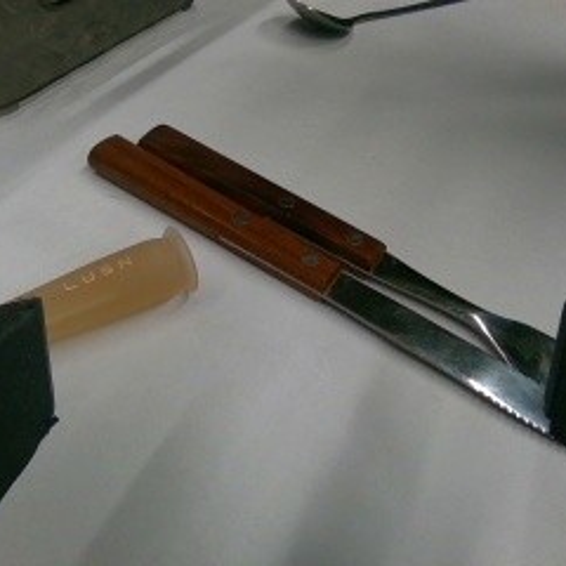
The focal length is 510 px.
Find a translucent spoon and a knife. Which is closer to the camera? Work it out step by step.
Translucent spoon: pixel (128, 281), depth ≈ 14.4 cm
Knife: pixel (246, 232), depth ≈ 16.7 cm
Depths: 14.4 < 16.7
Answer: translucent spoon
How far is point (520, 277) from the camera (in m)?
0.18
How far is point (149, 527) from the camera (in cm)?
11.8
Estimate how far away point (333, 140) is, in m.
0.22
